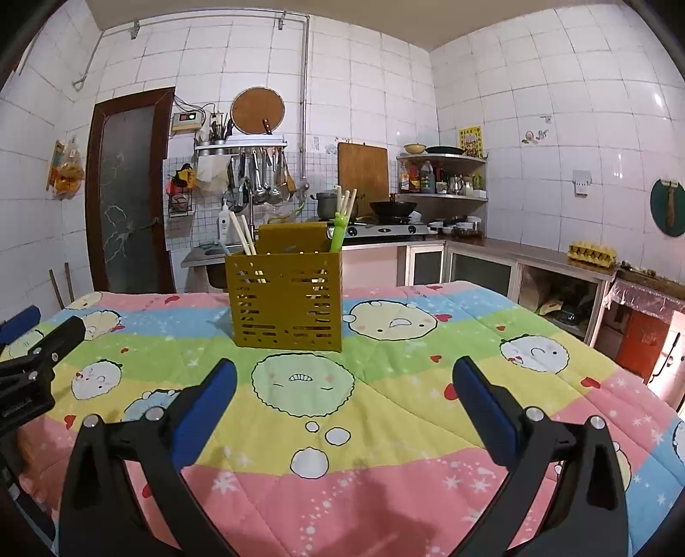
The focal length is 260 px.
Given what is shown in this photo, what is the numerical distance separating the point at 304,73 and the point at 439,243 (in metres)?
1.57

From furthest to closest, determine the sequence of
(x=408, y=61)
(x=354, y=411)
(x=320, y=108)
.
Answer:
(x=408, y=61) > (x=320, y=108) > (x=354, y=411)

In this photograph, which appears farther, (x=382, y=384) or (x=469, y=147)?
(x=469, y=147)

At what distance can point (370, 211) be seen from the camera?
1.76 metres

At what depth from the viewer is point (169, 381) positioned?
24.7 cm

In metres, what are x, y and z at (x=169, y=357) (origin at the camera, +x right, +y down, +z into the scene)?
(-0.239, 0.106, 0.296)

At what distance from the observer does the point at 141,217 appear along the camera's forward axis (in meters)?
1.30

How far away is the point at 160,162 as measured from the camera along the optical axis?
4.118ft

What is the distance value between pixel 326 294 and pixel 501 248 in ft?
4.51

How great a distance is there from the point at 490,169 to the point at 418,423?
84.82 inches

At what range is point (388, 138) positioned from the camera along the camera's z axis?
1920 mm

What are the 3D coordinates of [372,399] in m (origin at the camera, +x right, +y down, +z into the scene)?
(0.029, 0.116, 0.241)

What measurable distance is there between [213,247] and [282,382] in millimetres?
1324

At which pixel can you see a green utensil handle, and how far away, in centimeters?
(337, 234), 36.1 centimeters

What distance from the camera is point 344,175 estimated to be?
71.22 inches

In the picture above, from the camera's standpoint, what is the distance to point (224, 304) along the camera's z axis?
18.81 inches

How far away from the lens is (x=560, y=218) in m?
1.29

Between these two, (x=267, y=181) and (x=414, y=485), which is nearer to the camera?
(x=414, y=485)
